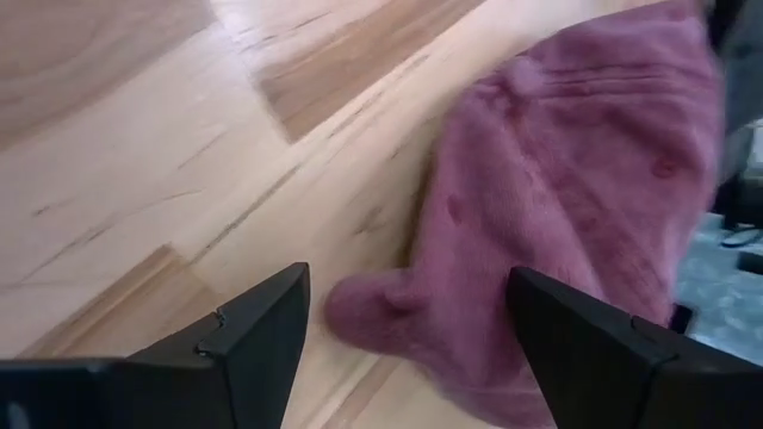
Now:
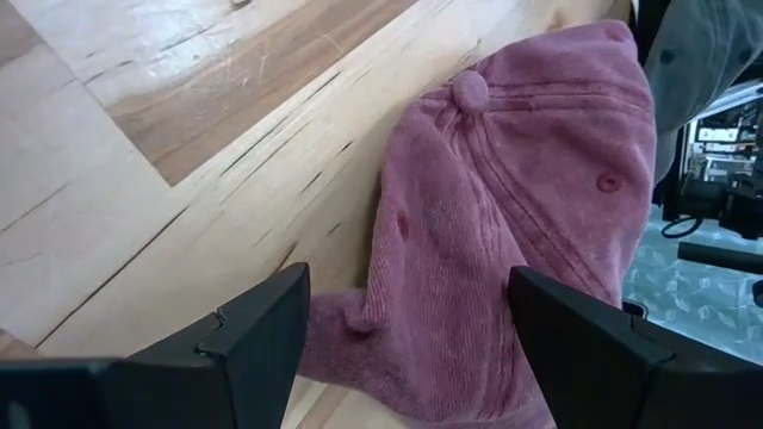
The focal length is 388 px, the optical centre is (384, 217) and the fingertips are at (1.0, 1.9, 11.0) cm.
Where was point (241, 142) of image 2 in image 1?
[346, 110]
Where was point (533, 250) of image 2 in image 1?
[584, 237]
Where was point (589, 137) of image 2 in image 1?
[645, 122]
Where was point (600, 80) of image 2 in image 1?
[658, 63]
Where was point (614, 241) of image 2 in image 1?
[670, 227]
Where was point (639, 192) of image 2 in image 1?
[697, 178]
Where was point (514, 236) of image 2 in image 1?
[566, 221]
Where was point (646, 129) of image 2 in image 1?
[707, 112]
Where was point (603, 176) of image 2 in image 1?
[659, 162]
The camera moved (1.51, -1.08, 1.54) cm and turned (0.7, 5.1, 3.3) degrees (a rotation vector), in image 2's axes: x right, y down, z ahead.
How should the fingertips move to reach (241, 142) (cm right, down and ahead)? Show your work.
Same point in image 1: (346, 110)
Lens distortion: small
Corrected for the turn = (346, 110) rotated by (-0.7, -5.1, -3.3) degrees = (305, 117)
Shift in x = 305 - 241 = 64 px
Pixels from centre = 305 - 384 = -79 px
Depth = (focal length * move right - pixels from centre * move ahead) / shift = (388 * 1.51 - (-79) * 1.54) / 64 = (585.88 - (-121.66)) / 64 = 707.54 / 64 = 11.1 cm
Right of the camera = (x - centre x) * depth / focal length = (241 - 384) * 11.1 / 388 = -4.1 cm
Down from the camera = (y - centre y) * depth / focal length = (142 - 217) * 11.1 / 388 = -2.1 cm
From the fingertips = (right, down, depth) - fingertips = (-4.1, -2.1, 11.1) - (1.0, 1.9, 11.0) = (-5.1, -4.0, 0.1) cm
Between the fingers? no
